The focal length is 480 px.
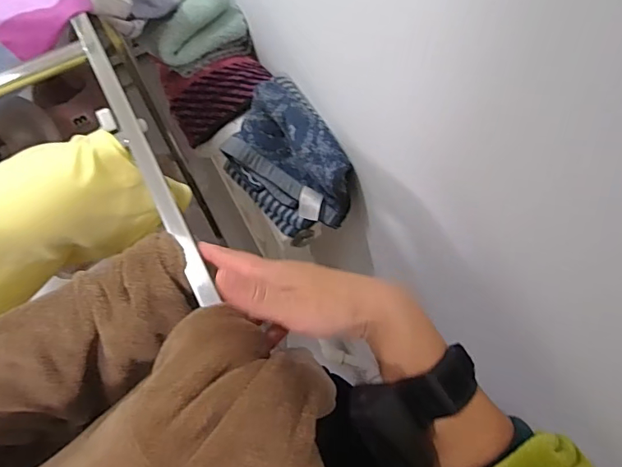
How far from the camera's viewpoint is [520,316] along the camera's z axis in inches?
20.74

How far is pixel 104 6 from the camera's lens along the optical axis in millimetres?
525

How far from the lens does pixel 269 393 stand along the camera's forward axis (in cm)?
31.3

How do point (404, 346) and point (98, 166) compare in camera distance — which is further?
point (98, 166)

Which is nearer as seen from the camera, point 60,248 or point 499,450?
point 499,450

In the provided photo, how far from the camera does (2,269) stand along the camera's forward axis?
44.6 cm

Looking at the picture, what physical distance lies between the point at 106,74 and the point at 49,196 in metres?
0.133

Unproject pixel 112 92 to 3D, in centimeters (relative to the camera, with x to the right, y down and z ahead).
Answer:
(-18.2, -13.0, 44.4)

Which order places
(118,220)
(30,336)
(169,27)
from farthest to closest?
1. (169,27)
2. (118,220)
3. (30,336)

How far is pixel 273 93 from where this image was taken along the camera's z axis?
64.0cm

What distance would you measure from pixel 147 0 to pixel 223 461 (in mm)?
568

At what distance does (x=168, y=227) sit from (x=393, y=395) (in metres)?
0.213

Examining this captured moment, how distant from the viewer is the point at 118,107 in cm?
43.6

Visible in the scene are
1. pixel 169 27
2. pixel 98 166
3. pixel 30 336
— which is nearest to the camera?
pixel 30 336

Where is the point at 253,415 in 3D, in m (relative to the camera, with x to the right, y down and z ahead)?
(-0.036, 0.115, 0.306)

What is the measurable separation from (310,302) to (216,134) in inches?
18.57

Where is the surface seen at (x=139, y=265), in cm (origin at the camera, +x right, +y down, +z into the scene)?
(-12.9, 2.4, 36.2)

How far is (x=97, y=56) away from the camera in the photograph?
1.533 ft

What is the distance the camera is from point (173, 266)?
0.365 m

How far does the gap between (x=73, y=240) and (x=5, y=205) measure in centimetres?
6.5

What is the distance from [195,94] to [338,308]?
521 millimetres

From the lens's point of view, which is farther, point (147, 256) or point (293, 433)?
point (147, 256)

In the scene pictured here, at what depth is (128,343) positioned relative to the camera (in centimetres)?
36.9
